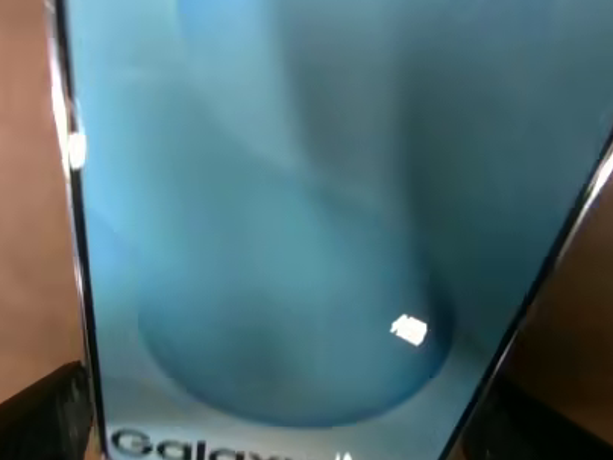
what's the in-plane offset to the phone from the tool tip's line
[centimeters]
right 0.9 cm; up 5.8 cm

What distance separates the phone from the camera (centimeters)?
about 5.8 cm

